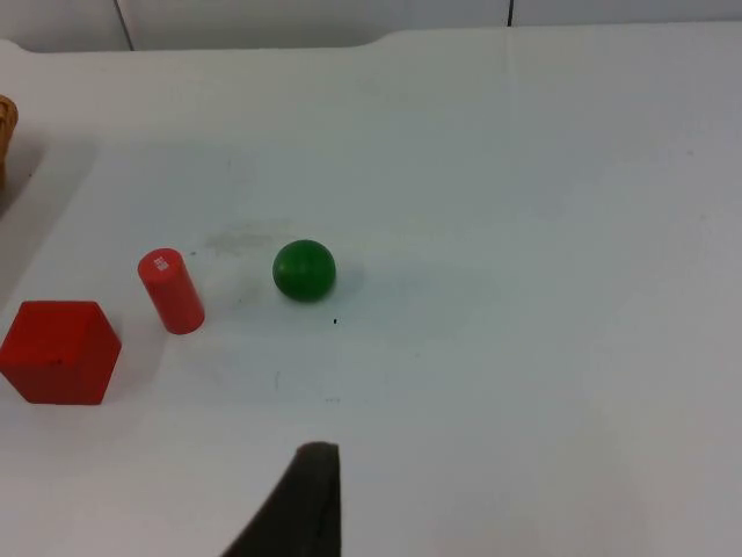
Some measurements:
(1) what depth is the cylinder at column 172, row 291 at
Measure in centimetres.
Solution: 46 centimetres
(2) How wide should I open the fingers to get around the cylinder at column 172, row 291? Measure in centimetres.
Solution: 3 centimetres
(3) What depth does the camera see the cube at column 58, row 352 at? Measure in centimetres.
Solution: 43 centimetres
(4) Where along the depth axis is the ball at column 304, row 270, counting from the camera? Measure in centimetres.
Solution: 48 centimetres
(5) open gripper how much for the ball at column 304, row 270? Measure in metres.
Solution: 0.04 metres
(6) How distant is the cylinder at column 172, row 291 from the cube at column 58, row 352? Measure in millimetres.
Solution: 76 millimetres
